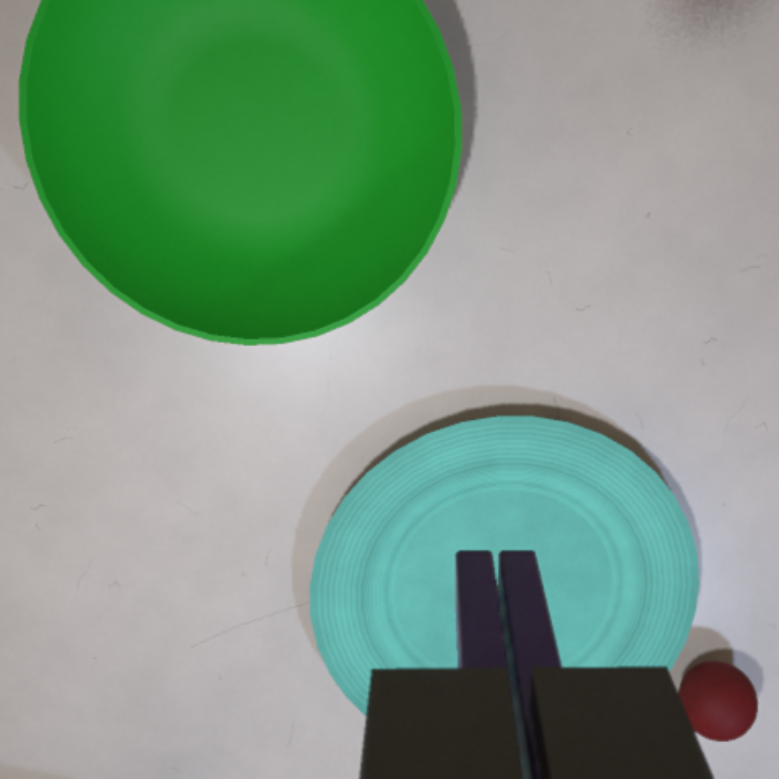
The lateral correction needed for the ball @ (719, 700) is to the right.
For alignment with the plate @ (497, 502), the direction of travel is right.
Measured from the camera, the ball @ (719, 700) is 45.3 cm away.
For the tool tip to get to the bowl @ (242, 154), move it 9.8 cm to the left, 5.7 cm up and 27.7 cm forward.
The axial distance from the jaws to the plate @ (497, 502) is 28.1 cm.
